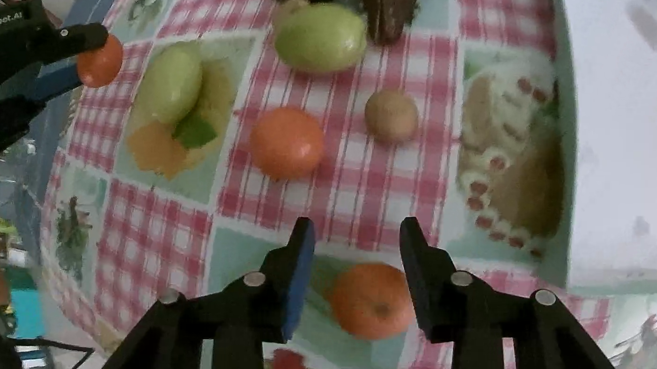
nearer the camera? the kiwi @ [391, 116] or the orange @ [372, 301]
The orange, it seems.

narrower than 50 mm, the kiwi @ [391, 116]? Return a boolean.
True

